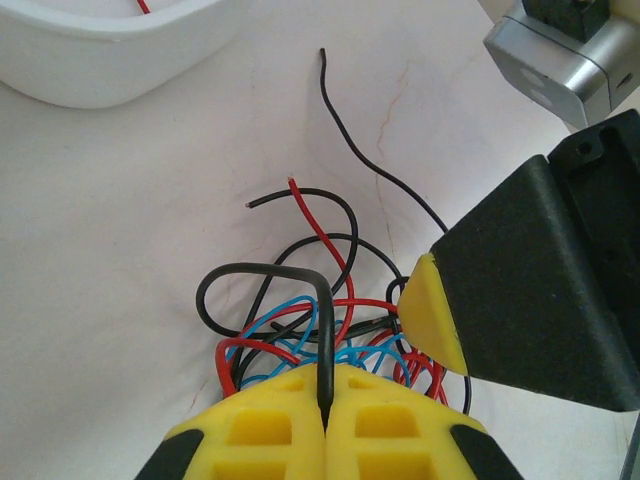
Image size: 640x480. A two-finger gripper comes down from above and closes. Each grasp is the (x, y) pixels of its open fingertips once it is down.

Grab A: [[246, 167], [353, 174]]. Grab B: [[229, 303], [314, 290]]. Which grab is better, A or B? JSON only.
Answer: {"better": "B", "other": "misses"}

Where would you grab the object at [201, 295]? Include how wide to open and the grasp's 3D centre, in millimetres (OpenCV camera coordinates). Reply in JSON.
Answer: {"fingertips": [[199, 274], [329, 264]], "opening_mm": 42, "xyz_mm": [-15, 9, 118]}

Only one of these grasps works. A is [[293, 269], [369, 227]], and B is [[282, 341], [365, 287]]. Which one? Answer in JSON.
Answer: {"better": "A", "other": "blocked"}

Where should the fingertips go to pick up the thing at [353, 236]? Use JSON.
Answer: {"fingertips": [[266, 237], [376, 243]]}

